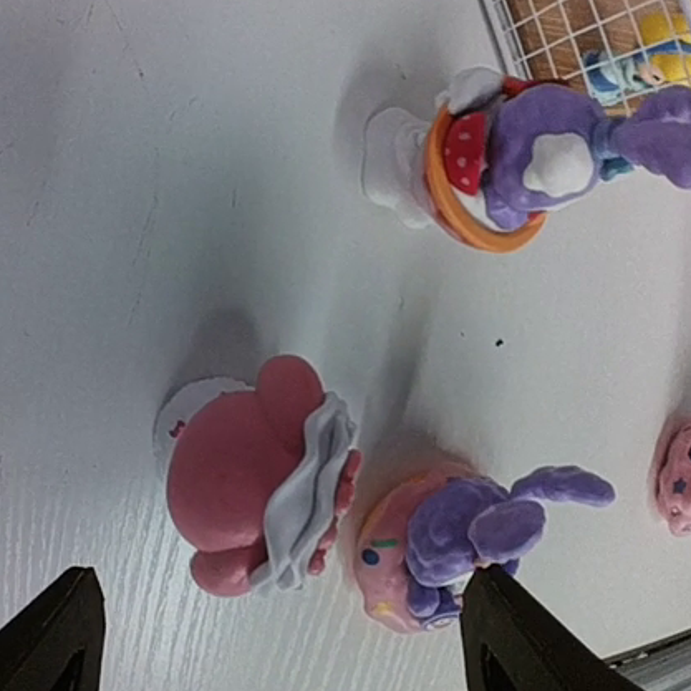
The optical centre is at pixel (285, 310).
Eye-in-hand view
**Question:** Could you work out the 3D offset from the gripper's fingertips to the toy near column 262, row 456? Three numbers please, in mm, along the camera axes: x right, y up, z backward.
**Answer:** (-5, 23, -21)

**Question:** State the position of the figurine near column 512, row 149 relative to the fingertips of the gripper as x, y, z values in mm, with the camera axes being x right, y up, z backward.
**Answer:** (52, 89, -25)

